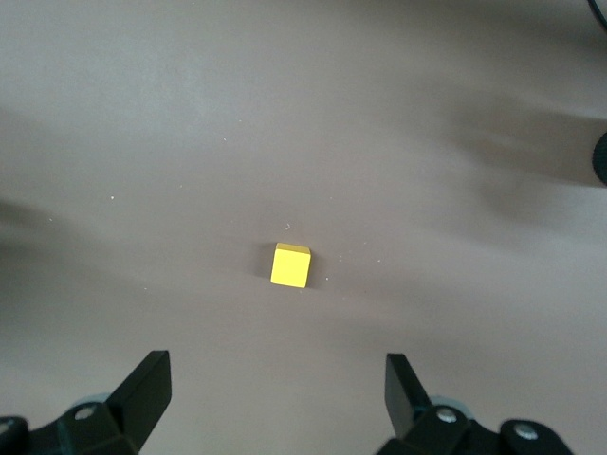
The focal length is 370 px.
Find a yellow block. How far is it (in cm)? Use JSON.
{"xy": [291, 258], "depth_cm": 50.6}
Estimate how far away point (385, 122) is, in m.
0.532
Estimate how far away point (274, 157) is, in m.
0.540
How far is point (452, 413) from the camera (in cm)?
10.3
